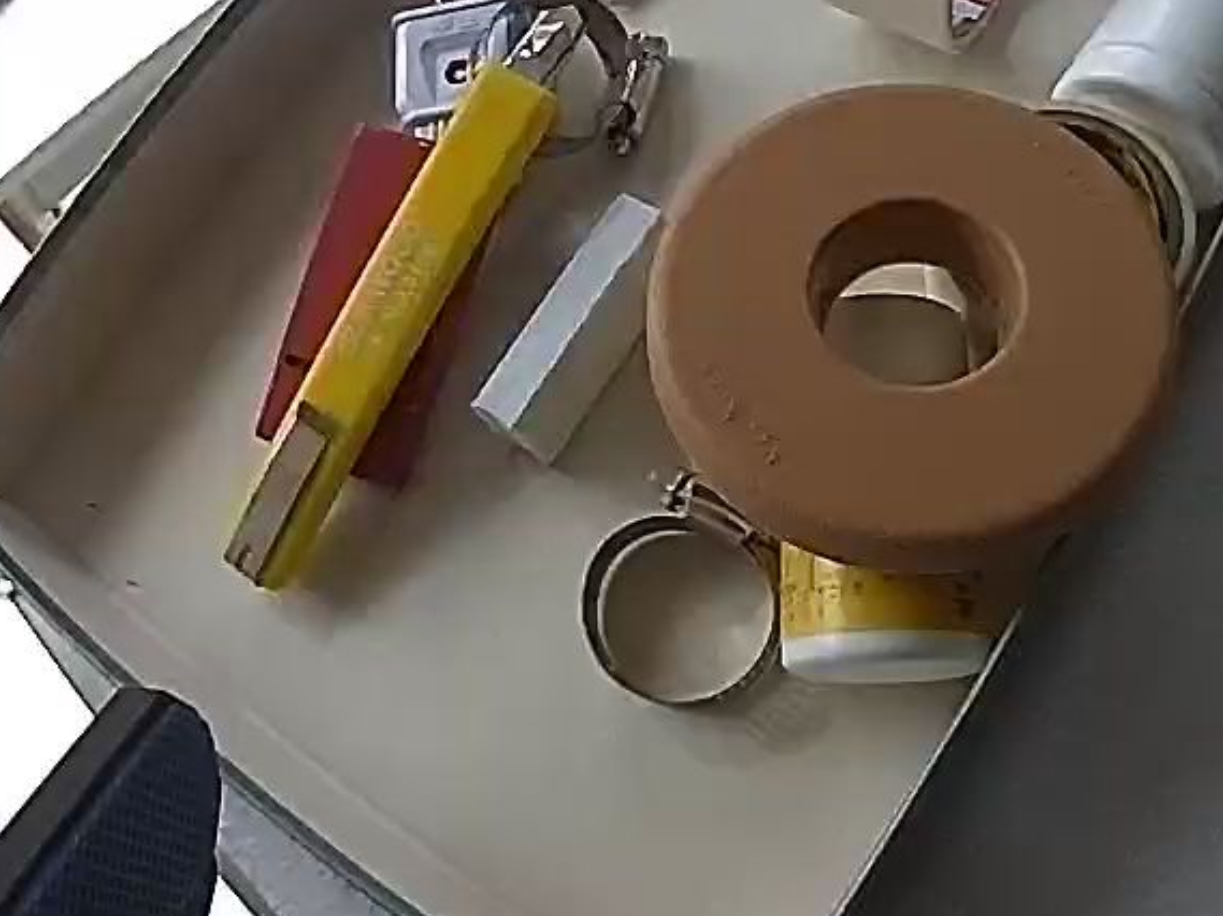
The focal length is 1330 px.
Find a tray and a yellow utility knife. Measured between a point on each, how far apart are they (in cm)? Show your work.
Tray: at (643, 874), depth ≈ 22.2 cm
Yellow utility knife: at (501, 117), depth ≈ 24.1 cm
Difference across the image ≈ 13.9 cm
Depth difference = 24.1 - 22.2 = 1.9 cm
Distance = sqrt(difference across the image^2 + depth difference^2) = sqrt(13.9^2 + 1.9^2) = 14.0 cm
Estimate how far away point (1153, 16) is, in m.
0.23
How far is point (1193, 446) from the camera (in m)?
0.24
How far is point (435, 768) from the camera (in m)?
0.23
